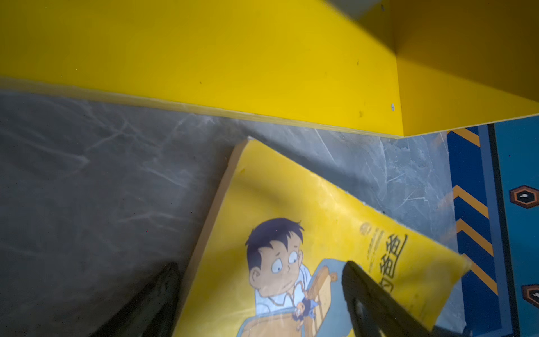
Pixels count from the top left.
Operator: To center the gripper on the yellow book, go left or right? Tell me briefly.
Robot: Hmm, right.
